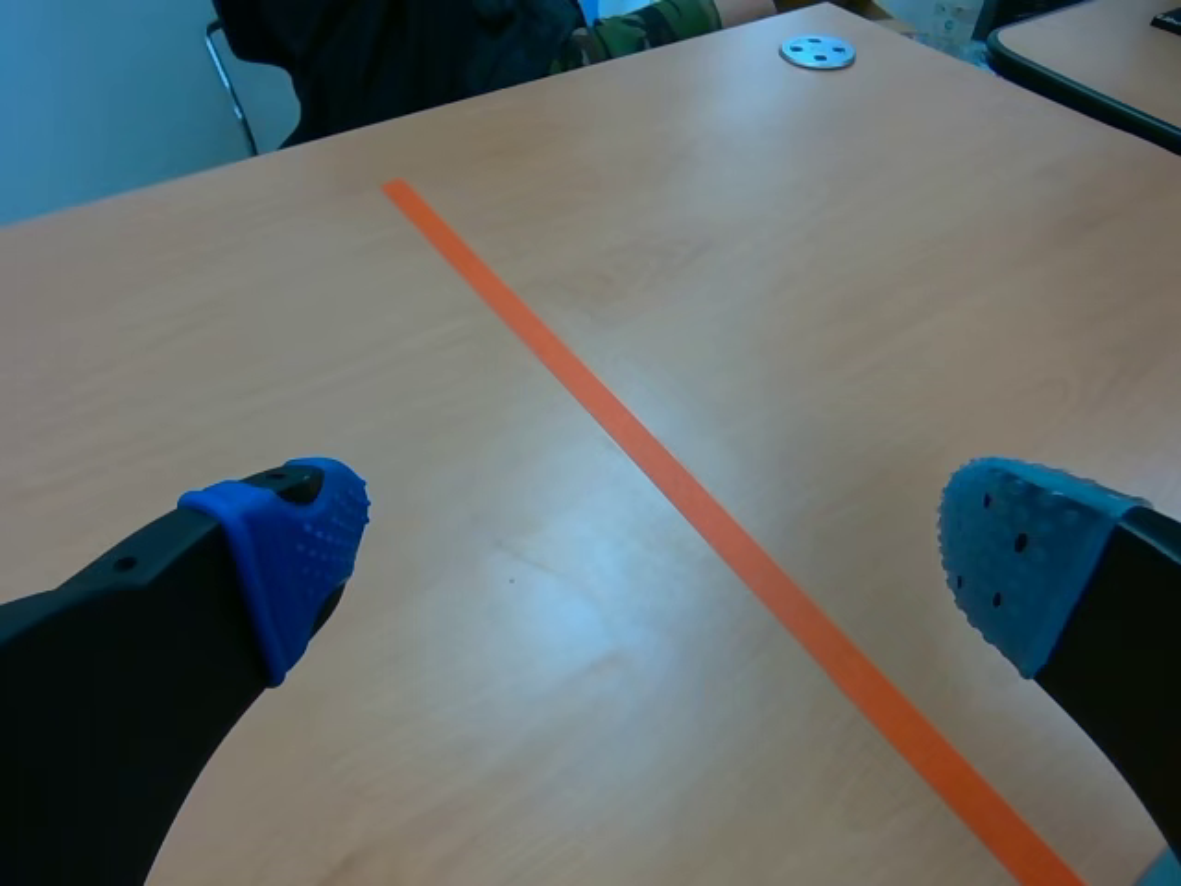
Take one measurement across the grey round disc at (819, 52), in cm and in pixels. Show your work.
Real size ≈ 6.9 cm
Endpoints: (781, 52), (855, 52)
Size in the image = 855 - 781 = 74 px
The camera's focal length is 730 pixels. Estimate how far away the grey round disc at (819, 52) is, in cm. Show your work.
Depth = focal length · real size / size in the image = 730 · 6.9 / 74 = 68.1 cm
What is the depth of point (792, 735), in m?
0.292
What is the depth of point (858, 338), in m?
0.436
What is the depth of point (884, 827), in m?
0.272
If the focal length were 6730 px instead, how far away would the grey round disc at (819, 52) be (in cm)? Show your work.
Depth = focal length · real size / size in the image = 6730 · 6.9 / 74 = 627.5 cm
